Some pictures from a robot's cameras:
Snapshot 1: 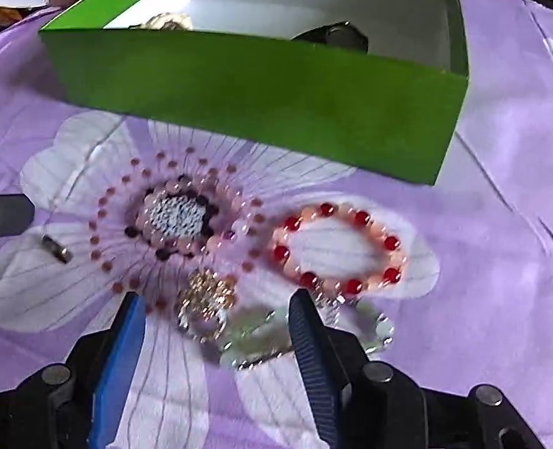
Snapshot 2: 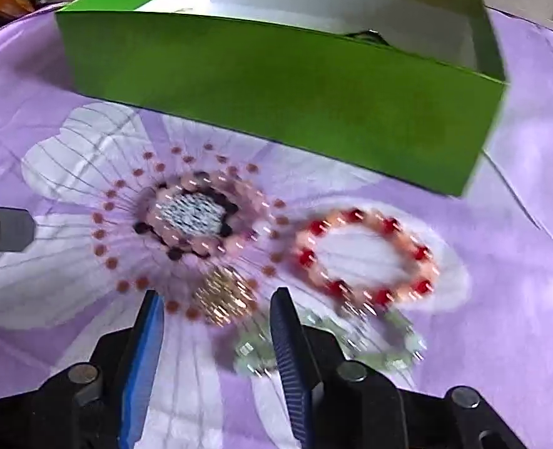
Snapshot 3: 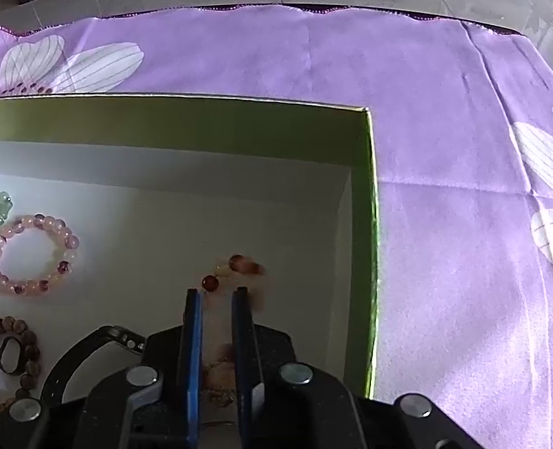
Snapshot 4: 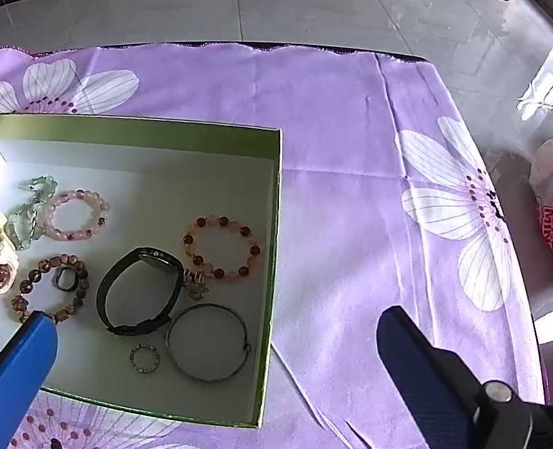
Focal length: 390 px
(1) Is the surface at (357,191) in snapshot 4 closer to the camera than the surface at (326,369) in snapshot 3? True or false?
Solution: false
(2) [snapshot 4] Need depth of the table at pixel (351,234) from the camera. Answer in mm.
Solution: 329 millimetres
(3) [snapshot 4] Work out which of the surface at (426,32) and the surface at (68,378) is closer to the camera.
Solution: the surface at (68,378)
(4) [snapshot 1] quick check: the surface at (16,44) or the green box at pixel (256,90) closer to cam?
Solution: the green box at pixel (256,90)
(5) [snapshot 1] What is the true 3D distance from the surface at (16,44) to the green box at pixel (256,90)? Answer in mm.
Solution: 382 millimetres
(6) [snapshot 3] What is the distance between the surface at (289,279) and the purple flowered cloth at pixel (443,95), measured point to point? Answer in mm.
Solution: 184 millimetres
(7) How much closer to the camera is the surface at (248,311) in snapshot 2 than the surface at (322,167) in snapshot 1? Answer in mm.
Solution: 64 millimetres
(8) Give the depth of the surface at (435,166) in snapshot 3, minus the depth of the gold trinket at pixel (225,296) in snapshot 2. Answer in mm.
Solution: 67 millimetres
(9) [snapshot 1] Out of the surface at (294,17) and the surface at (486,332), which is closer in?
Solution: the surface at (486,332)
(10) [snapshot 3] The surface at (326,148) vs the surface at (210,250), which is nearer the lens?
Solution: the surface at (326,148)
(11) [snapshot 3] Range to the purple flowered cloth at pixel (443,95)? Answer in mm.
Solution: 256 millimetres
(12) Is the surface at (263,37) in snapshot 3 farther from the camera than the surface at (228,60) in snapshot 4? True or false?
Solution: false
